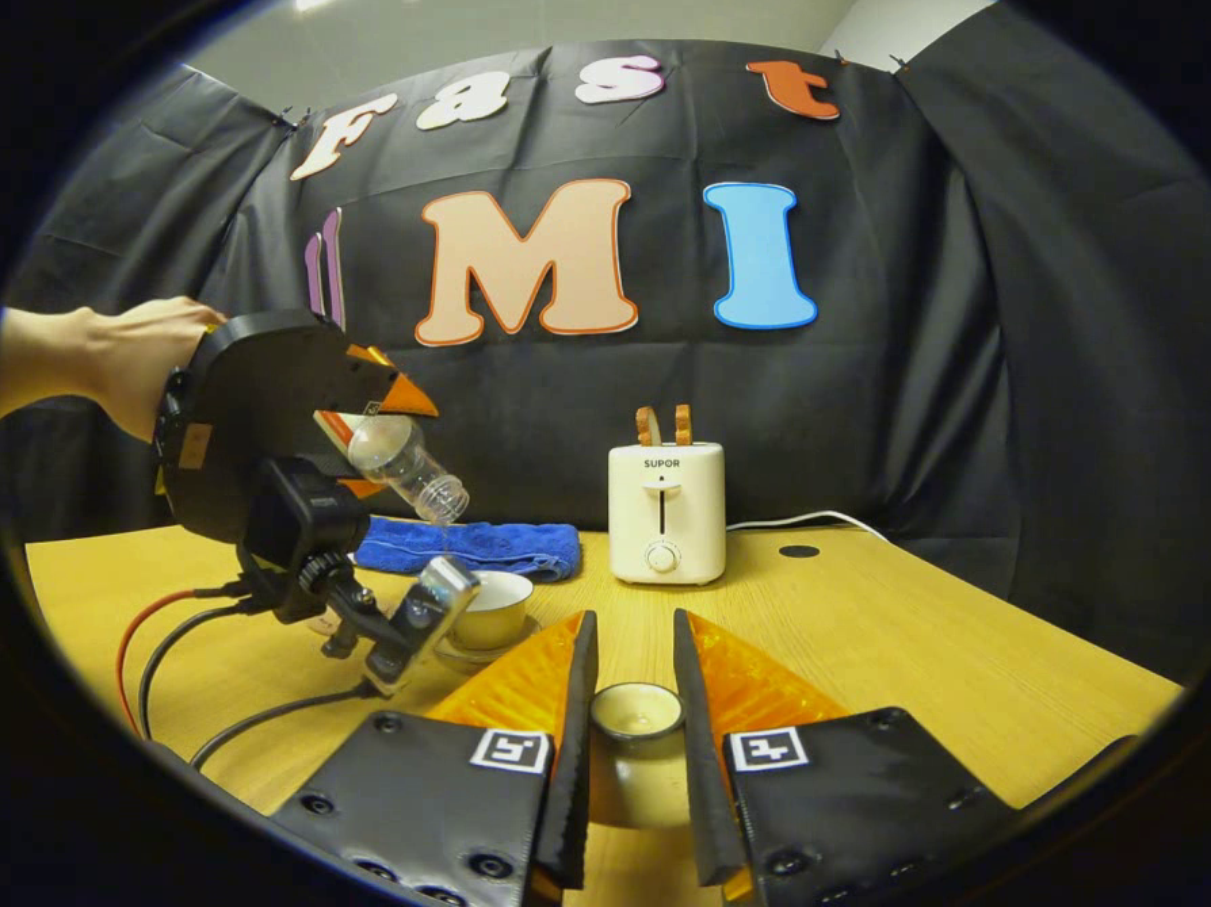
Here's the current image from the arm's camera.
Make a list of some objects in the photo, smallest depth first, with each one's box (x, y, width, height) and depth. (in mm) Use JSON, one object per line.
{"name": "white bowl", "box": [591, 682, 93, 63], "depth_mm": 90}
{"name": "white bowl", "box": [451, 570, 83, 80], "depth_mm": 261}
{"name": "white toaster", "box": [608, 441, 118, 144], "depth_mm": 438}
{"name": "blue towel", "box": [354, 517, 227, 65], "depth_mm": 486}
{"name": "black curtain", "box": [203, 41, 814, 551], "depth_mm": 615}
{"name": "decorative letter", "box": [703, 183, 114, 147], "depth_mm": 636}
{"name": "decorative letter", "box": [415, 179, 223, 166], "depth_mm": 651}

